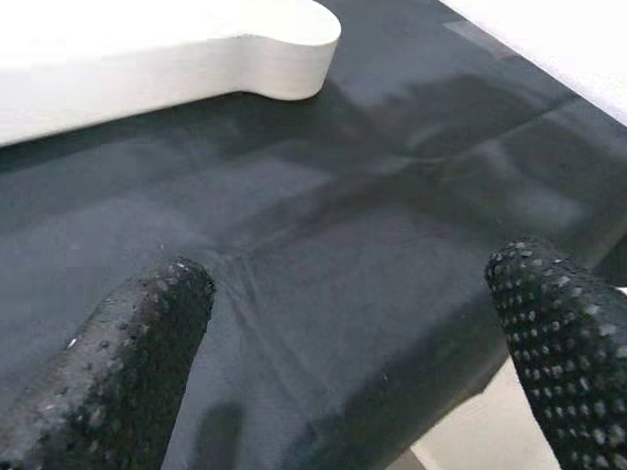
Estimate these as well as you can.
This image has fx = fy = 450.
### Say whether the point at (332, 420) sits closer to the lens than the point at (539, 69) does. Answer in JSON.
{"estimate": true}

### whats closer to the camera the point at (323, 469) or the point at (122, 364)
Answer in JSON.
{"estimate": "point at (122, 364)"}

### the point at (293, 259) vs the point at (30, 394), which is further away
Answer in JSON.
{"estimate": "point at (293, 259)"}

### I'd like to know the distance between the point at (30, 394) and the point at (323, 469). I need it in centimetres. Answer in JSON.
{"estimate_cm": 10.7}

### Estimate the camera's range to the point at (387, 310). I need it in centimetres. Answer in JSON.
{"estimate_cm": 18.1}

